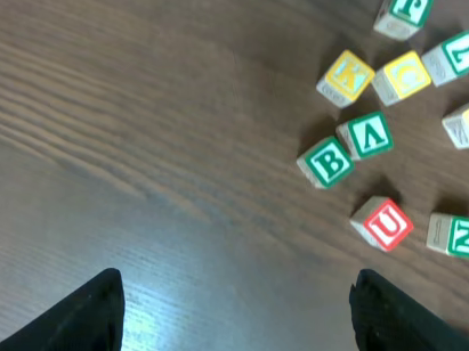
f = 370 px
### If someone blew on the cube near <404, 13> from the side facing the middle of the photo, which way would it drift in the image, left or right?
Right.

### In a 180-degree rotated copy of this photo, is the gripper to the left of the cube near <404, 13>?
No.

